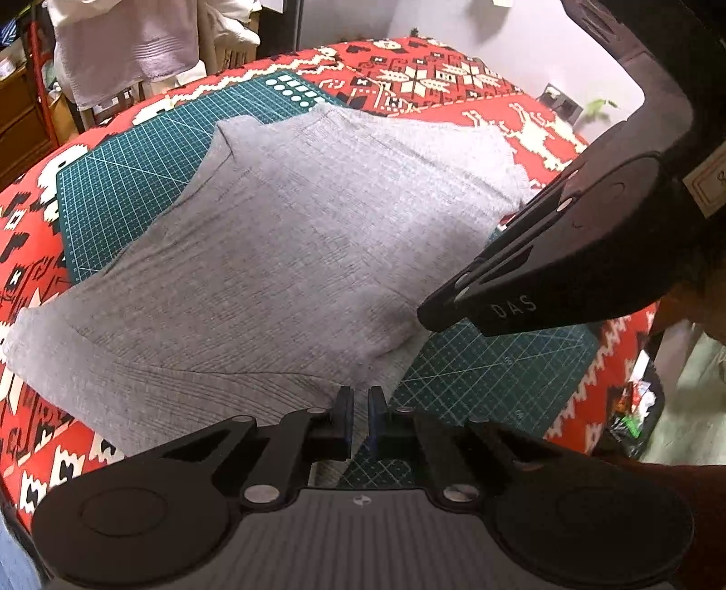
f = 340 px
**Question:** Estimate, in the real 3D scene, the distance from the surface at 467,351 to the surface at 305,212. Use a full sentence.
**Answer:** The actual distance between the surface at 467,351 and the surface at 305,212 is close to 140 millimeters.

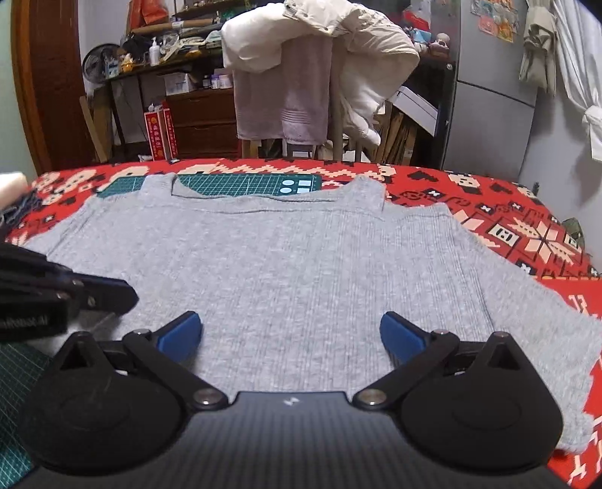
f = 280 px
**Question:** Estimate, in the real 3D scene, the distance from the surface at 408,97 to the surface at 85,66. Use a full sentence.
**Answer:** The actual distance between the surface at 408,97 and the surface at 85,66 is close to 2411 millimeters.

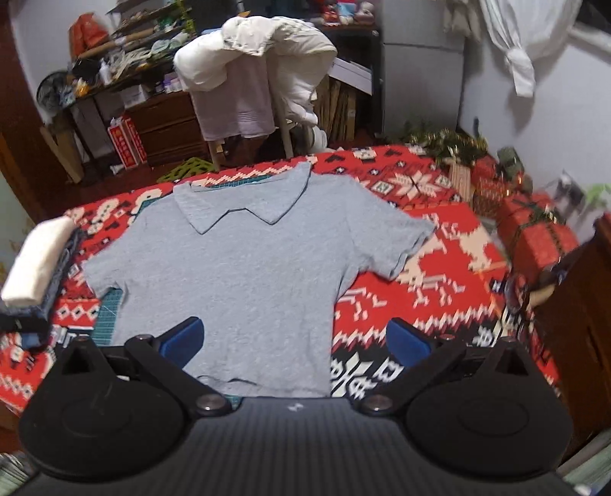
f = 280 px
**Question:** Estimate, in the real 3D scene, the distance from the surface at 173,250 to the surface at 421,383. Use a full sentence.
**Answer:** The actual distance between the surface at 173,250 and the surface at 421,383 is close to 452 millimeters.

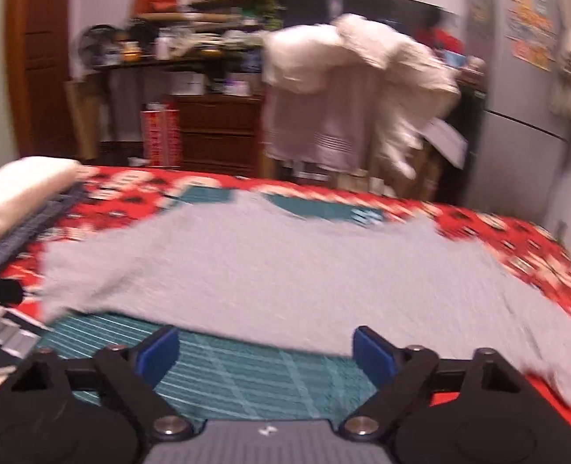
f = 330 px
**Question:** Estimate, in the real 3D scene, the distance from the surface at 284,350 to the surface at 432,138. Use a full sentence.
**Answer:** The actual distance between the surface at 284,350 and the surface at 432,138 is close to 1468 millimeters.

